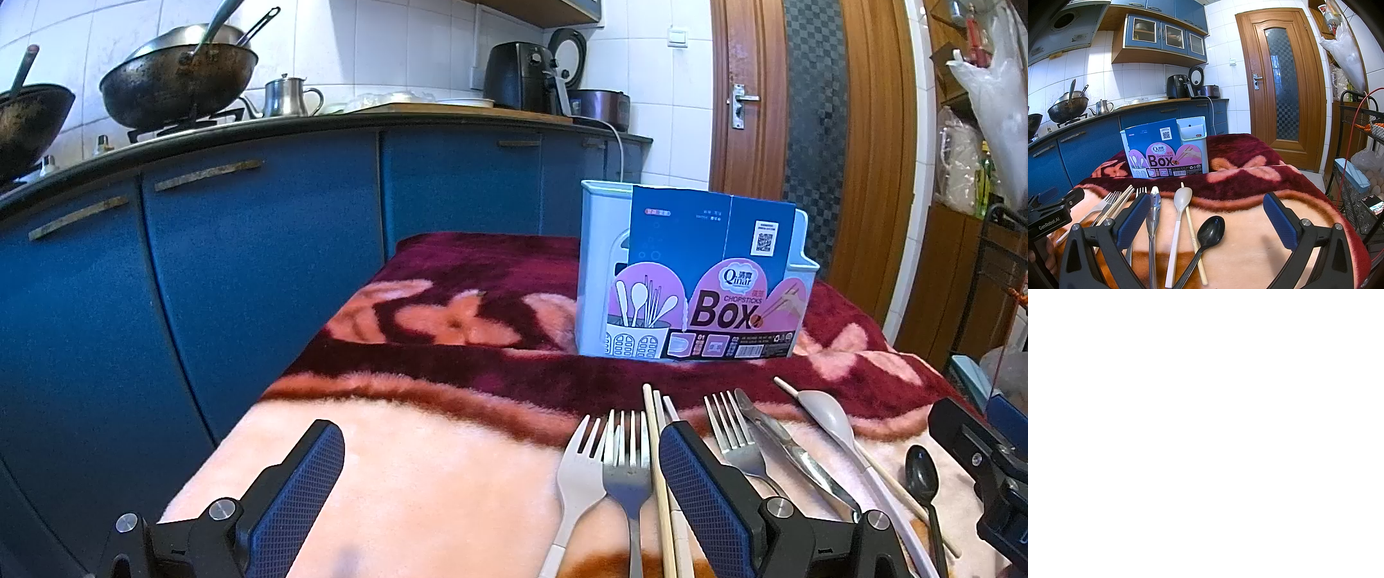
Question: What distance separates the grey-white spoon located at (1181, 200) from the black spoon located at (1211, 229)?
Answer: ~2.9 inches

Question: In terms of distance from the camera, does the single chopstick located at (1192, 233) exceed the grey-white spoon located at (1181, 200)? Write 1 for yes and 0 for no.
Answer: 0

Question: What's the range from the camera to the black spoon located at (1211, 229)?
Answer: ~5.1 inches

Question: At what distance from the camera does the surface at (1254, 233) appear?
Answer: ~5.0 inches

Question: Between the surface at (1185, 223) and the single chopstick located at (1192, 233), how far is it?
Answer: ~0.9 inches

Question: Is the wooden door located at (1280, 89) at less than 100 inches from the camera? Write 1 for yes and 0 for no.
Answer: 1

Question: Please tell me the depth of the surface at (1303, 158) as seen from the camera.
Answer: ~47.8 inches

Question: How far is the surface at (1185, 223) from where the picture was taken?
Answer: ~6.2 inches

